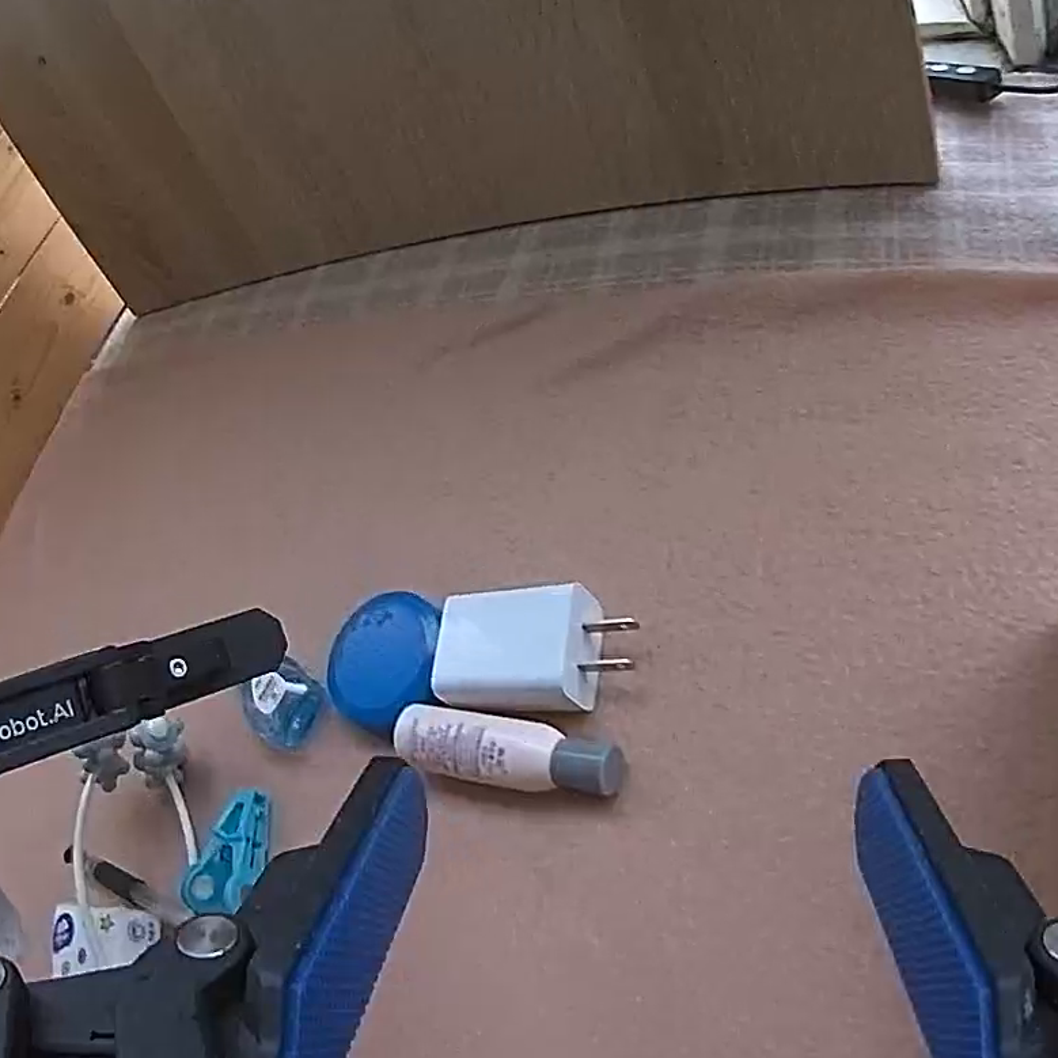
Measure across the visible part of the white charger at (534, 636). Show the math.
True size ≈ 3.7 cm
Opposite edges: (534, 587), (534, 710)
Size in the image = 710 - 587 = 123 px
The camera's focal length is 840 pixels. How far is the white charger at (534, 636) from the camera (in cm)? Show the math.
Distance = focal length × true size / size in the image = 840 × 3.7 / 123 = 25.3 cm
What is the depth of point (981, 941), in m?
0.073
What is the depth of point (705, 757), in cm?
22.9
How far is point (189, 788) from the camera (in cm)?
29.4
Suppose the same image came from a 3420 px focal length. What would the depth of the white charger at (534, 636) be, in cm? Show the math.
Distance = focal length × true size / size in the image = 3420 × 3.7 / 123 = 102.9 cm
